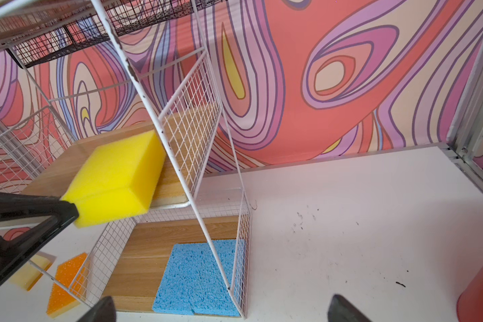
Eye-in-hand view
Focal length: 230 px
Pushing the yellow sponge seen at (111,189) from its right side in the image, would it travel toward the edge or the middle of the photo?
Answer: The edge.
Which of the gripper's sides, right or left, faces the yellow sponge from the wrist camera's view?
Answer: Left.
